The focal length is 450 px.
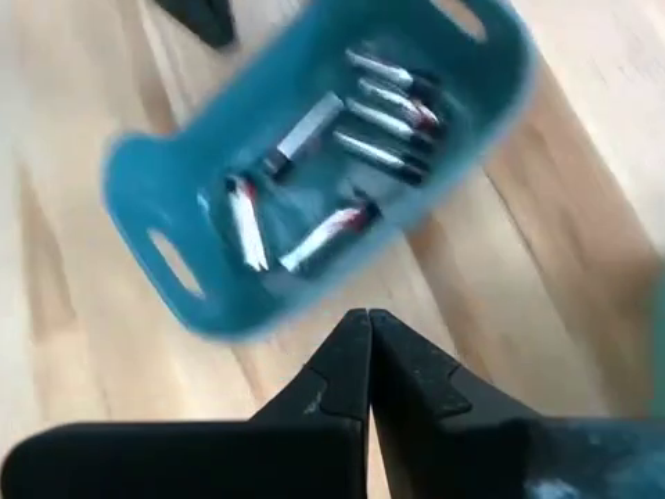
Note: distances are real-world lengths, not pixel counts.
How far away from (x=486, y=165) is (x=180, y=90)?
0.17 m

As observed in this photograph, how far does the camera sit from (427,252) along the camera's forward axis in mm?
203

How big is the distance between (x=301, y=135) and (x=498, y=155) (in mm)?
94

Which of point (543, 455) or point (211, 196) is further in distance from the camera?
point (211, 196)

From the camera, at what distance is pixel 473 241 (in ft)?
0.65

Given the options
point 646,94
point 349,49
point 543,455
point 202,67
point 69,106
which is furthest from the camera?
point 69,106

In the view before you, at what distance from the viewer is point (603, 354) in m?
0.18

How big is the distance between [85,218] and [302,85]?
5.77 inches

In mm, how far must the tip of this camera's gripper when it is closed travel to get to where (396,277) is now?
98

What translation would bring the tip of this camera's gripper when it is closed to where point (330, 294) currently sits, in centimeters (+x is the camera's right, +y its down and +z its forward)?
(-1.1, 0.2, 10.3)

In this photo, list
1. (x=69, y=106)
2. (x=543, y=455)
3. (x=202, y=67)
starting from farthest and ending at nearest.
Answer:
(x=69, y=106)
(x=202, y=67)
(x=543, y=455)

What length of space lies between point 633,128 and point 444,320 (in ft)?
0.37

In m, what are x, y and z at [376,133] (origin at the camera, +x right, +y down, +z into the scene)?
(0.021, -0.055, 0.214)

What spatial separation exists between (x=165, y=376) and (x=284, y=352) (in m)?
0.07

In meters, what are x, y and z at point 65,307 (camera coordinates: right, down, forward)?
(-0.151, 0.033, 0.252)

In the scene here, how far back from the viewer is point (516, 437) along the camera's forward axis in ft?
0.13

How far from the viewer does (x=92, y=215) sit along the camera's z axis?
25.6 cm

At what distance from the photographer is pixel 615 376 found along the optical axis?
0.18 m

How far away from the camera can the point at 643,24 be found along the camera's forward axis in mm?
192

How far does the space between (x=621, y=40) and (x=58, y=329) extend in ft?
1.04

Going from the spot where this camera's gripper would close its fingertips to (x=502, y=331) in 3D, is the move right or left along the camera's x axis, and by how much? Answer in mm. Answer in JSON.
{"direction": "right", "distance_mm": 62}

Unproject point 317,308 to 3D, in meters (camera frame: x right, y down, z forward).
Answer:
(-0.007, 0.028, 0.213)

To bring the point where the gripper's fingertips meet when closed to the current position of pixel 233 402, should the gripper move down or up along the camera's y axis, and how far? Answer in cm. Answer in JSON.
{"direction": "down", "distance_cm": 5.5}

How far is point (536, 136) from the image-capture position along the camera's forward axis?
7.77 inches

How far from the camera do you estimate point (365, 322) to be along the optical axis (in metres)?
0.10

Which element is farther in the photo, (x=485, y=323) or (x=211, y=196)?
(x=211, y=196)

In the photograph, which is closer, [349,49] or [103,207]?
[349,49]
